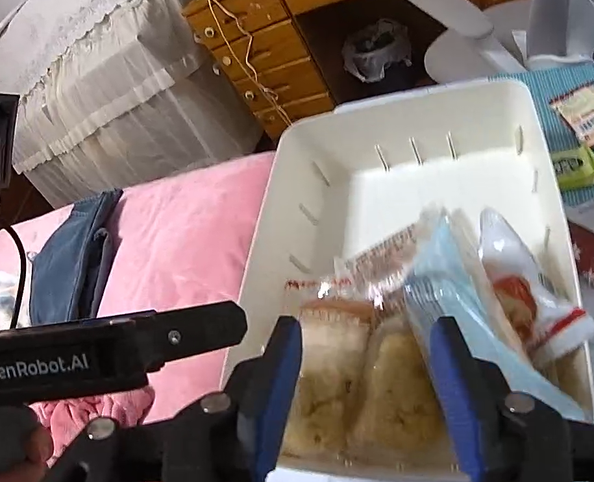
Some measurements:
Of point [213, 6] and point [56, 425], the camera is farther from point [213, 6].
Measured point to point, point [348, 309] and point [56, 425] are 0.647 metres apart.
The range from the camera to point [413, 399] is 0.244 metres.
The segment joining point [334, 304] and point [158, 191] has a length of 0.726 metres.
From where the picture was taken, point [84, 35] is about 1.234 metres away.
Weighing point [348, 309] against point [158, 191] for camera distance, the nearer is point [348, 309].
